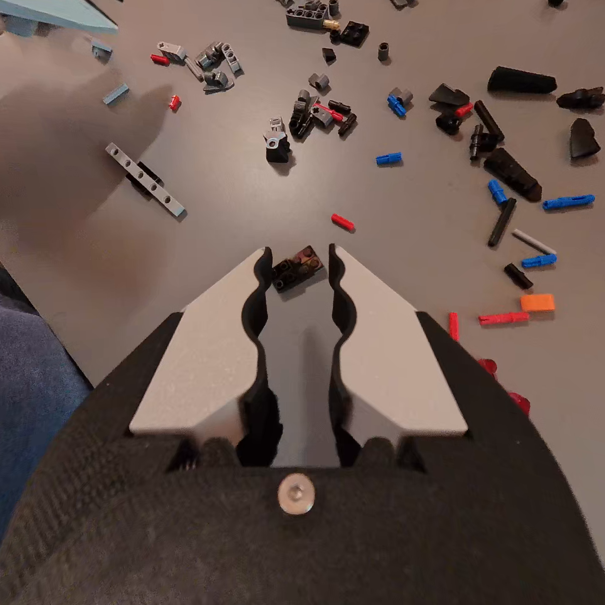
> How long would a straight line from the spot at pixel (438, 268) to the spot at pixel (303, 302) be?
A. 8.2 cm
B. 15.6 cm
A
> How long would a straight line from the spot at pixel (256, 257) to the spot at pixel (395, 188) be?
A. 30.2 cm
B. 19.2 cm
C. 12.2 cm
C
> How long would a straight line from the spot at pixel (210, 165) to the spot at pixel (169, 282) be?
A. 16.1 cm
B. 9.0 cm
B
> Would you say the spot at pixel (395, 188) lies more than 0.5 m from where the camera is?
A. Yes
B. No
B
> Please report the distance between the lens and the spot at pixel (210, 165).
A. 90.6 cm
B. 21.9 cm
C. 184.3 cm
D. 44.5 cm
B
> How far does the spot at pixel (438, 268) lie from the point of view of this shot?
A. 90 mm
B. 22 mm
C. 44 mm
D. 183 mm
D
